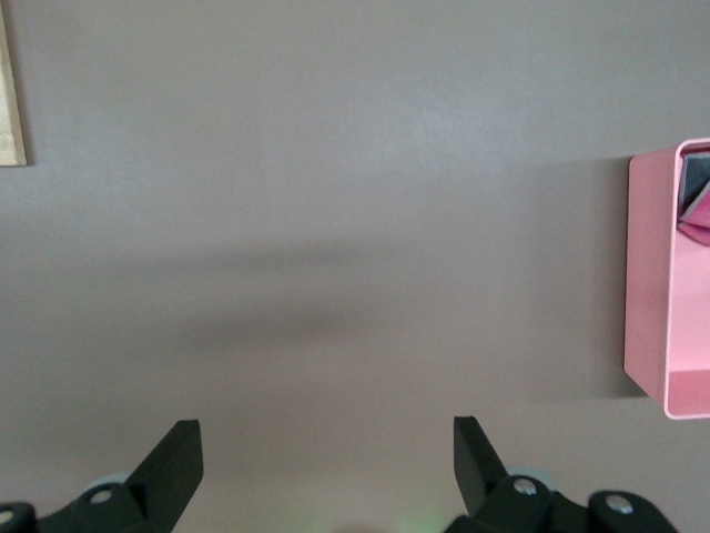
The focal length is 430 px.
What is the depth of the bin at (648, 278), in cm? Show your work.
True size: about 31.1 cm
Edges: (666, 149), (666, 414)
Size in pixels = 414 - 149 = 265 px
Depth = focal length * true size / size in pixels = 430 * 31.1 / 265 = 50.5 cm
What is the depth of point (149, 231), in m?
0.60
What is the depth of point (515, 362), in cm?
61.0
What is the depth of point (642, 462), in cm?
63.0
